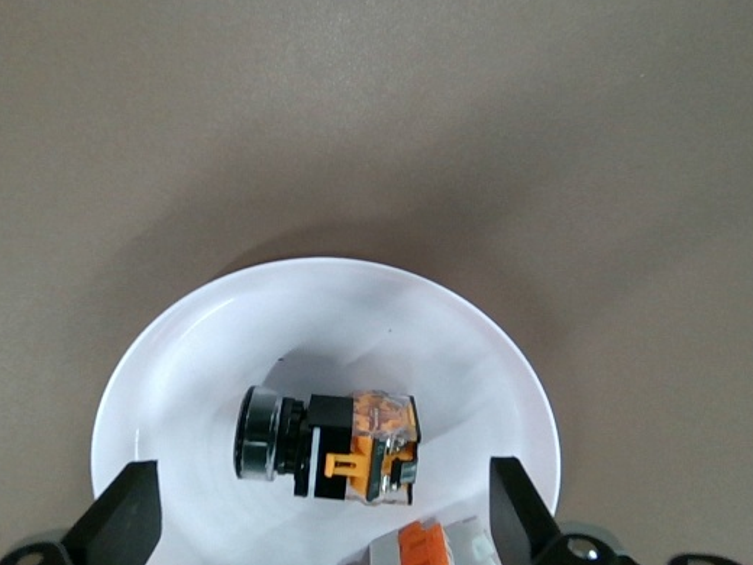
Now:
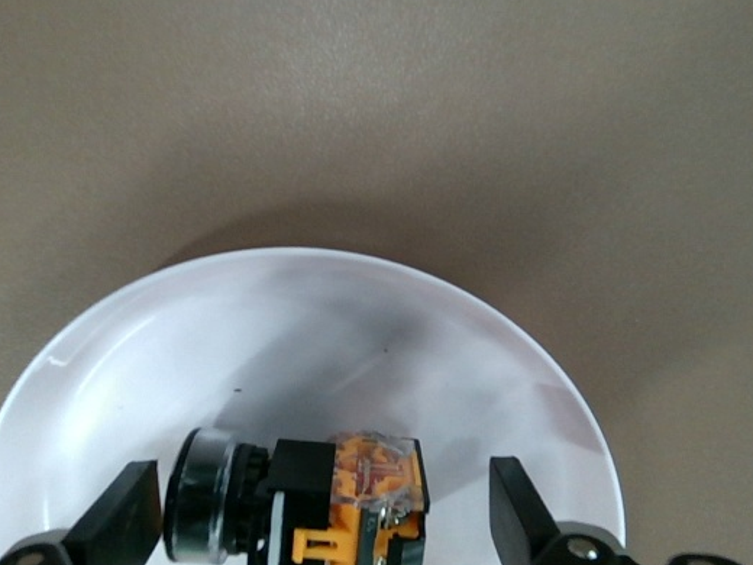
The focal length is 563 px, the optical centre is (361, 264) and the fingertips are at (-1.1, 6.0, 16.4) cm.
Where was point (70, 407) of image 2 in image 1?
[159, 373]
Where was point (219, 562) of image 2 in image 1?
[272, 479]
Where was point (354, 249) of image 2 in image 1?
[365, 258]
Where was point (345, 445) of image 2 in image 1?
[360, 399]
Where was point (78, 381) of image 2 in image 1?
[164, 355]
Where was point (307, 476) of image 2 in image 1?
[335, 417]
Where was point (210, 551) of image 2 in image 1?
[267, 471]
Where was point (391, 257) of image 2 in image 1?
[395, 263]
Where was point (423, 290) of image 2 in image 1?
[419, 288]
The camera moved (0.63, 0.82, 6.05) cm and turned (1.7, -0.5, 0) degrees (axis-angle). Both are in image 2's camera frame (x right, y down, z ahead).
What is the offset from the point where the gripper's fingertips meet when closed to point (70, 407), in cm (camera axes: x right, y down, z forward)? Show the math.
Same point in image 1: (159, 373)
Lens distortion: small
With the camera's turn undone = (159, 373) rotated by (-1.7, 0.5, 0) degrees = (163, 390)
Shift in x = 163 - 70 = 93 px
Pixels from centre = 163 - 361 = -198 px
Depth = (focal length · move right - pixels from centre · move ahead) / shift = (563 · 0.63 - (-198) · 6.05) / 93 = (354.69 - (-1197.9)) / 93 = 1552.59 / 93 = 16.7 cm
Right of the camera = (x - centre x) · depth / focal length = (70 - 361) · 16.7 / 563 = -8.6 cm
Down from the camera = (y - centre y) · depth / focal length = (407 - 264) · 16.7 / 563 = 4.2 cm
From the fingertips = (right, down, depth) - fingertips = (-8.6, 4.2, 16.7) - (-1.1, 6.0, 16.4) = (-7.5, -1.8, 0.3) cm
If I closed now, would that point be between the fingertips? no
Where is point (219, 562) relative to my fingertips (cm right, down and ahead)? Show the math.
Same point in image 1: (272, 479)
Lens distortion: small
With the camera's turn undone = (272, 479) rotated by (-1.7, 0.5, 0) degrees = (276, 498)
Shift in y = 498 - 562 = -64 px
Pixels from centre = 498 - 264 = 234 px
Depth = (focal length · move down - pixels from centre · move ahead) / shift = (563 · 0.82 - 234 · 6.05) / (-64) = (461.66 - 1415.7) / (-64) = -954.04 / (-64) = 14.9 cm
Right of the camera = (x - centre x) · depth / focal length = (219 - 361) · 14.9 / 563 = -3.8 cm
Down from the camera = (y - centre y) · depth / focal length = (562 - 264) · 14.9 / 563 = 7.9 cm
From the fingertips = (right, down, depth) - fingertips = (-3.8, 7.9, 14.9) - (-1.1, 6.0, 16.4) = (-2.7, 1.9, -1.5) cm
If I closed now, would that point be between the fingertips? no
